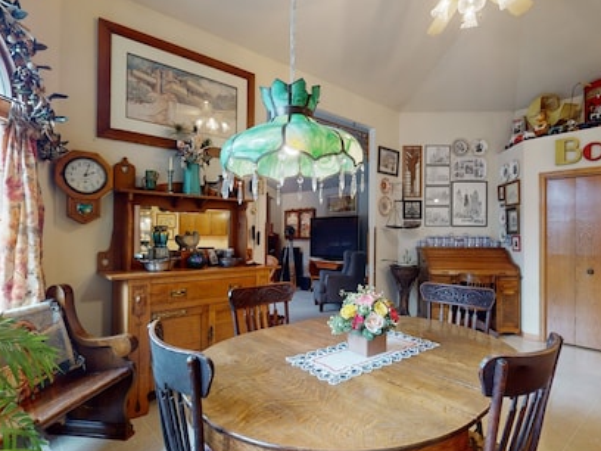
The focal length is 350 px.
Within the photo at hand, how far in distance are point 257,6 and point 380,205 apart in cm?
275

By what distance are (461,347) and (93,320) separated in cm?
254

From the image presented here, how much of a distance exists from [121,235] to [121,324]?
67 centimetres

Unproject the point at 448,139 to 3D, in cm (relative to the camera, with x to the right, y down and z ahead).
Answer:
(214, -123, 490)

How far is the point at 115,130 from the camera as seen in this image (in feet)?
9.27

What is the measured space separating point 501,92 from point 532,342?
10.5 ft

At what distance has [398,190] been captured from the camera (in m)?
4.98

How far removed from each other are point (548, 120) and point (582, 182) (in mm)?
943

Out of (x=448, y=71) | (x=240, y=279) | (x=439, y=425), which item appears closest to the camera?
(x=439, y=425)

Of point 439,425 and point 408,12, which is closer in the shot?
point 439,425

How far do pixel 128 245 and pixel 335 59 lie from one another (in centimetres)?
282

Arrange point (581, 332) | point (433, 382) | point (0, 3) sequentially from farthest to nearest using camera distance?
point (581, 332)
point (0, 3)
point (433, 382)

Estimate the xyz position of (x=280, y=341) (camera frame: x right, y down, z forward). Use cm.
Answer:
(-9, 59, 177)

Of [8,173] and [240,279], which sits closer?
[8,173]

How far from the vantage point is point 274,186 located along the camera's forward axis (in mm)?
9137

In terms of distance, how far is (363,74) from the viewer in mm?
4204

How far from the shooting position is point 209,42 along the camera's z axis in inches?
130

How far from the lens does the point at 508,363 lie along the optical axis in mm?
869

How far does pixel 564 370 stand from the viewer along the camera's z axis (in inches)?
121

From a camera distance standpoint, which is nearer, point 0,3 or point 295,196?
point 0,3

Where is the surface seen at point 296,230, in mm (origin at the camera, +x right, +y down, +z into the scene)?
(-38, 147, 8835)

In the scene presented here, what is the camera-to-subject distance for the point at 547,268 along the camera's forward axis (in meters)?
3.91

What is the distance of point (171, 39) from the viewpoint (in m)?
3.10
